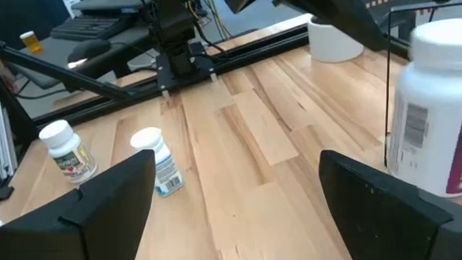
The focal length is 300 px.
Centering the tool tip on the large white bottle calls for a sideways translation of 14.1 cm to the right.
